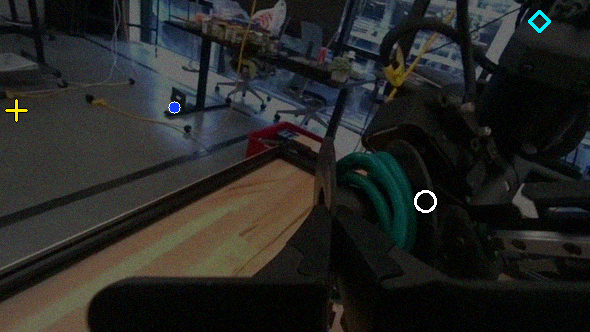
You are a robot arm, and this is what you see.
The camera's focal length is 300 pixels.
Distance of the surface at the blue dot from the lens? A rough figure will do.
Depth: 3012 mm.
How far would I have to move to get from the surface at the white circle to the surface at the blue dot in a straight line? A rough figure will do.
They're about 3236 mm apart.
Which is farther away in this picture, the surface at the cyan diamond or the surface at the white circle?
The surface at the cyan diamond, by depth.
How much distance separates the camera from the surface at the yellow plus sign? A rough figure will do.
It's 2193 mm away.
